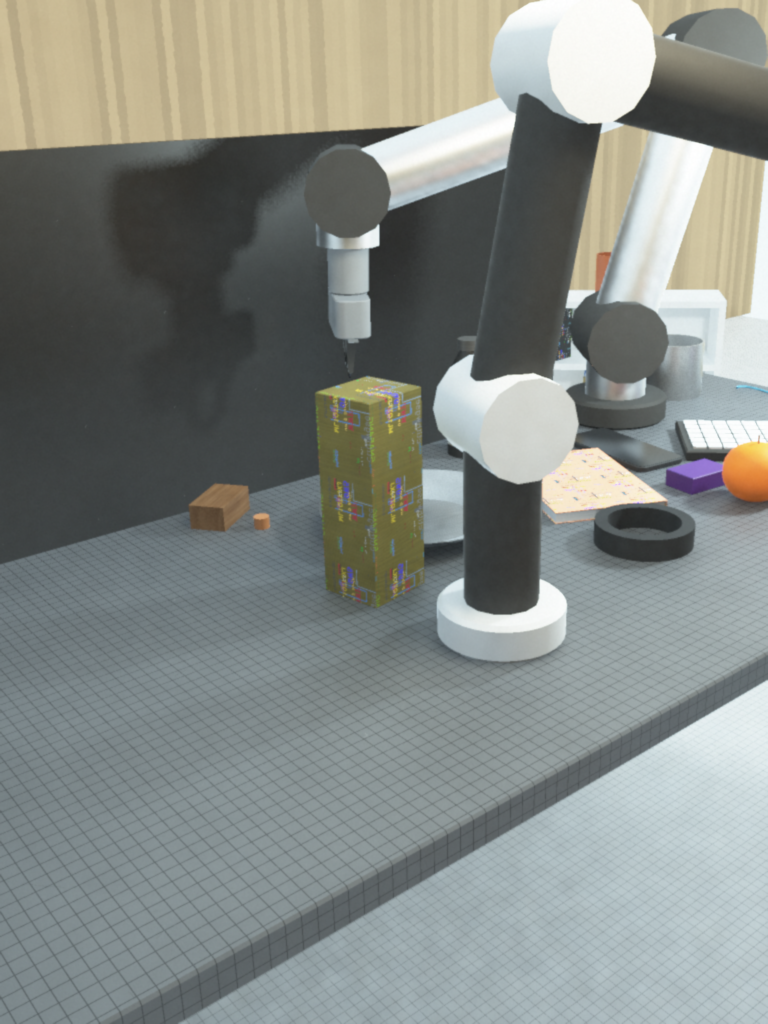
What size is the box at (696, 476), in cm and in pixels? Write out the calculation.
True span ≈ 6.5 cm
Edges: (666, 485), (721, 470)
Apparent span = sqrt((721 - 666)^2 + (485 - 470)^2) = 57 px
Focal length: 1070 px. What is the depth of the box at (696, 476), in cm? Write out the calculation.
Depth = focal length * true span / apparent span = 1070 * 6.5 / 57 = 122.0 cm
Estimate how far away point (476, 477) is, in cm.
86.2
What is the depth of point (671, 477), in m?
1.26
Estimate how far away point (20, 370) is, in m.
1.39
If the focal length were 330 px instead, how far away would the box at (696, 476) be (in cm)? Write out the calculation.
Depth = focal length * true span / apparent span = 330 * 6.5 / 57 = 37.6 cm
